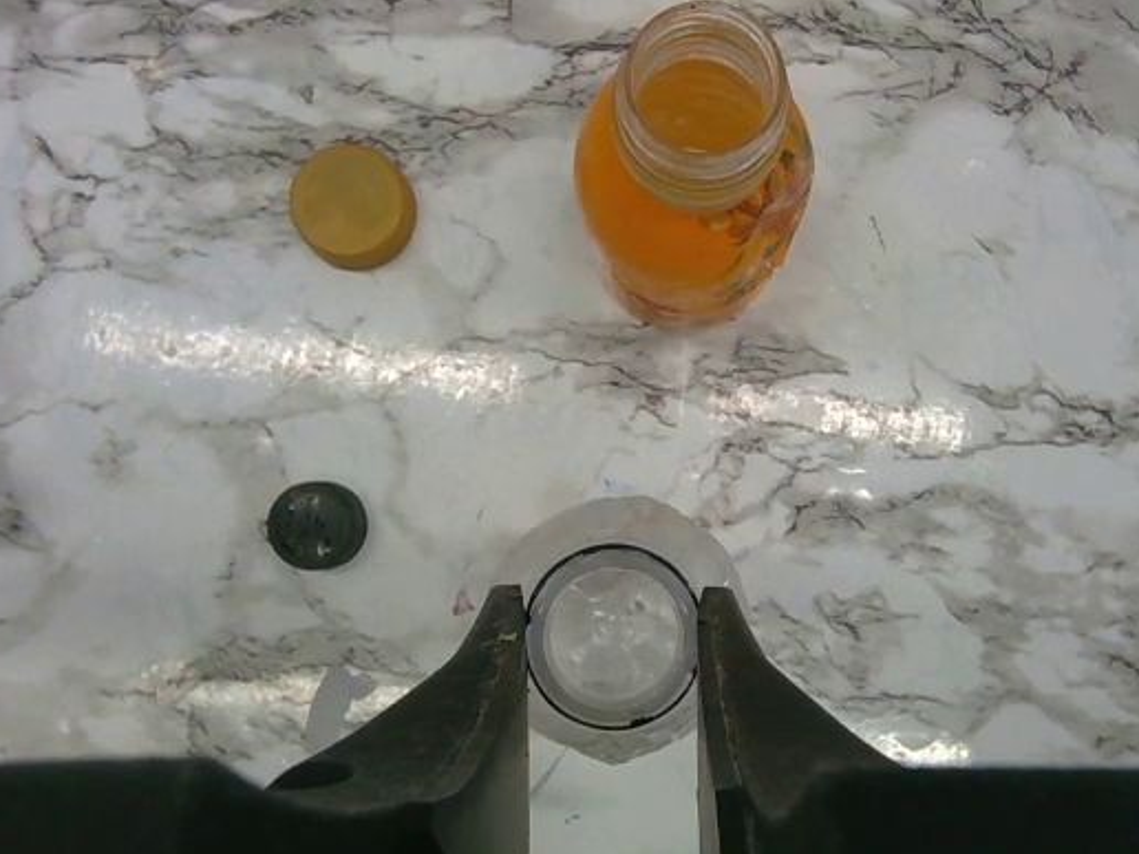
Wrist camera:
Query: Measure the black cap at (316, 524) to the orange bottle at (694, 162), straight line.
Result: 17.4cm.
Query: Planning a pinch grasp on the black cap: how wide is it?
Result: 3.3cm.
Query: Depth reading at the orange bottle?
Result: 18.5cm.
